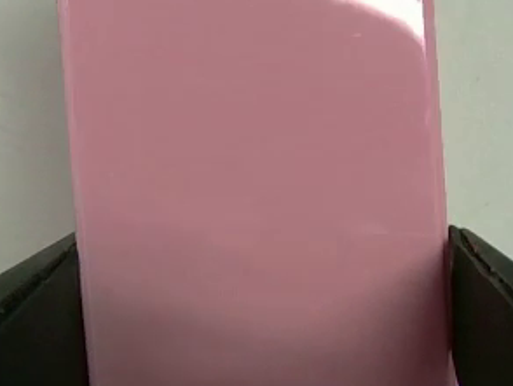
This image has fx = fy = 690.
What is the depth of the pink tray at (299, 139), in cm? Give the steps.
True span ≈ 6.7 cm
Endpoints: (72, 152), (438, 132)
Apparent span = √((438 - 72)² + (152 - 132)²) = 367 px
Depth = focal length · true span / apparent span = 690 · 6.7 / 367 = 12.6 cm
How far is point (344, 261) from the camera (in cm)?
13.0
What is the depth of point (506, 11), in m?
0.409
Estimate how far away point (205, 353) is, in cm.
12.6
